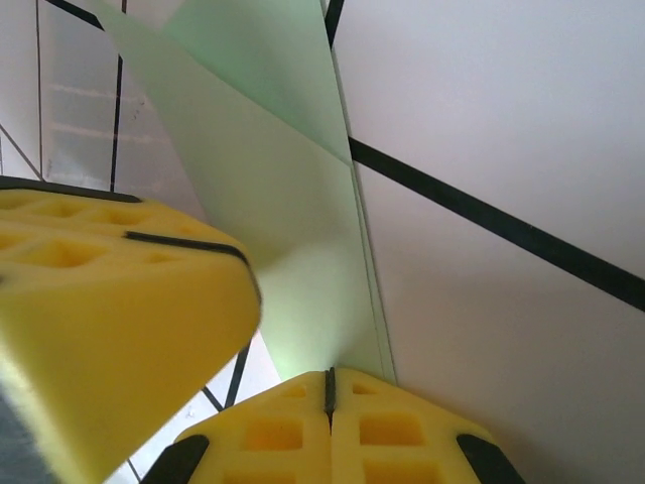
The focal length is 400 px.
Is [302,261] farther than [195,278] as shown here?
Yes

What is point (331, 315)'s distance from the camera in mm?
96

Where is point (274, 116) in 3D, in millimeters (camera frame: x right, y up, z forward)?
(-12, 32, 98)

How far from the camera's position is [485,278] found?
70 millimetres

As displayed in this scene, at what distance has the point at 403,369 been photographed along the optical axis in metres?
0.084

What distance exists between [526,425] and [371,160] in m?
0.056

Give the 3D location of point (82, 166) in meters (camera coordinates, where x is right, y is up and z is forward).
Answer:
(-0.117, 0.039, 0.193)

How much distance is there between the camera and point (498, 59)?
0.206 feet

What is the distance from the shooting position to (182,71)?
0.122 metres

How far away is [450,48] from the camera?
0.221ft

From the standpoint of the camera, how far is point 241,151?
10.9 centimetres

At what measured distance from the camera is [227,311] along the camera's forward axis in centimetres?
7.0

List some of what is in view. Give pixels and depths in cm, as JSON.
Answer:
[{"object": "paper", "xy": [272, 202], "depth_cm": 10.4}]

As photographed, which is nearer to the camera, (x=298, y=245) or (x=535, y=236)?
(x=535, y=236)

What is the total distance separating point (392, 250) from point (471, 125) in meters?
0.028

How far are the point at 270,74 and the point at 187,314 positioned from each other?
0.063 m

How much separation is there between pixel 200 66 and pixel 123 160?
6.5cm

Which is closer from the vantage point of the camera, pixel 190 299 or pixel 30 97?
pixel 190 299
